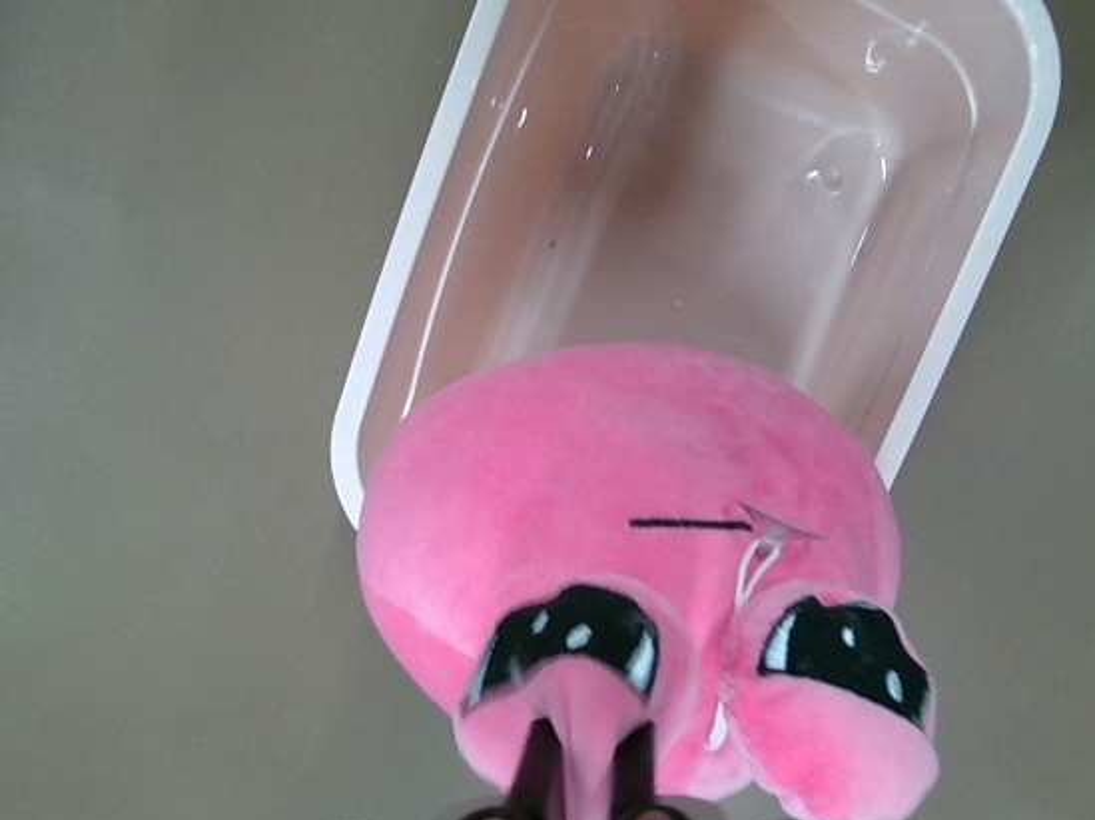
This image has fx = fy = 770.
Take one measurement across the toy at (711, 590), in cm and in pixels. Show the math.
Actual size: about 14.9 cm
Endpoints: (371, 616), (898, 576)
Apparent size = sqrt((898 - 371)^2 + (616 - 576)^2) = 529 px
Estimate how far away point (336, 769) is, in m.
0.518
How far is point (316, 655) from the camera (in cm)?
50.6
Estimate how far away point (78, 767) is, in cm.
52.5
